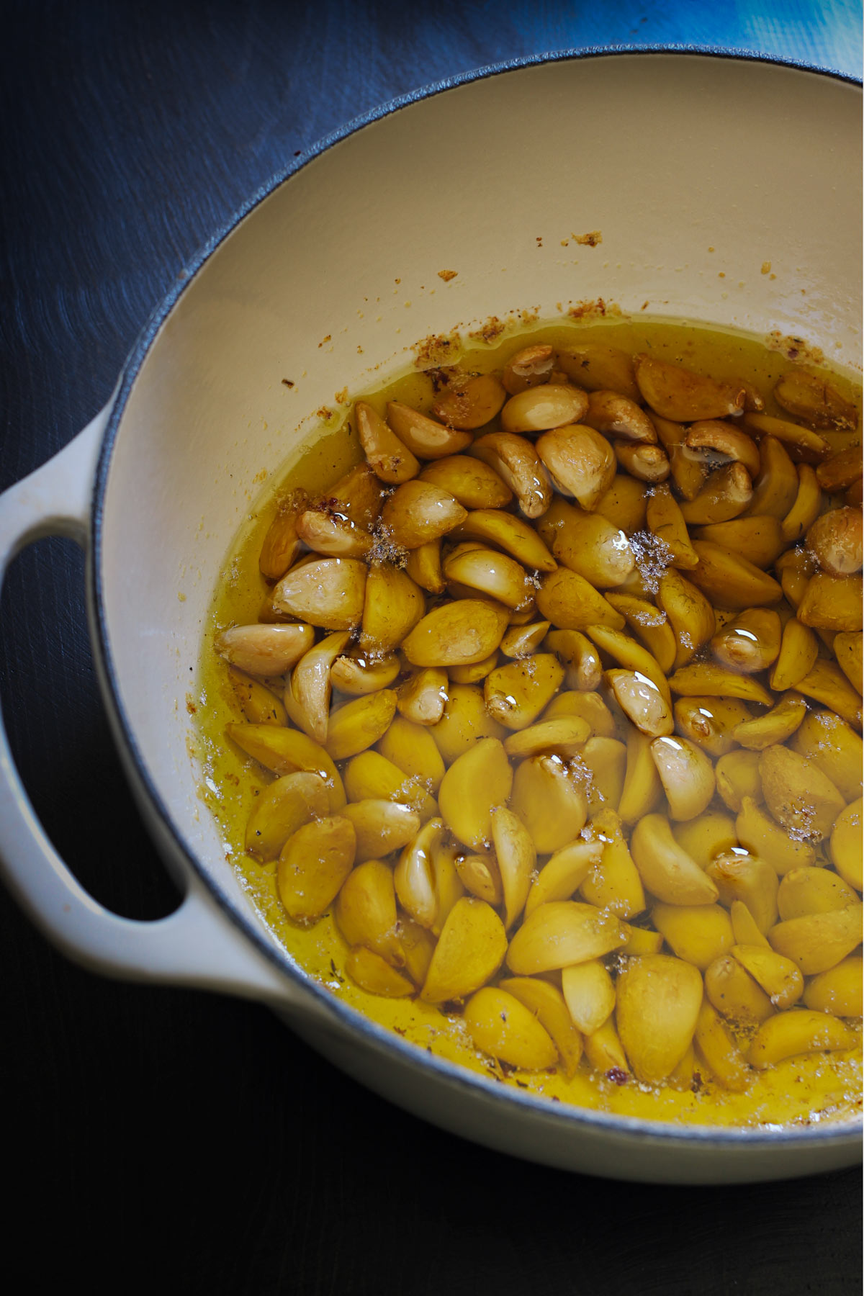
**how wide the peeled garlic clove at (657, 1014) is? (in inches) Just the number.**
0.7

**the roasted garlic clove at (684, 392), width
(in inches) Just the number.**
0.6

**how big is the peeled garlic clove at (657, 1014) lengthwise
(in inches) Just the number.**
1.1

